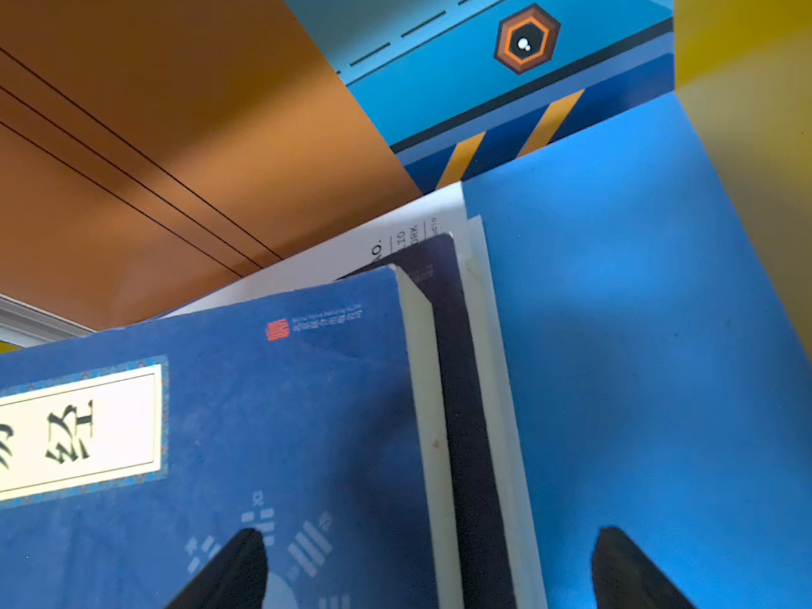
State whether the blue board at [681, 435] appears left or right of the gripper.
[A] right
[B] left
A
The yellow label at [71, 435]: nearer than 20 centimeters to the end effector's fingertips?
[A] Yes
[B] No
A
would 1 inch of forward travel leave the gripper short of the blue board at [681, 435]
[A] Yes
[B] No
A
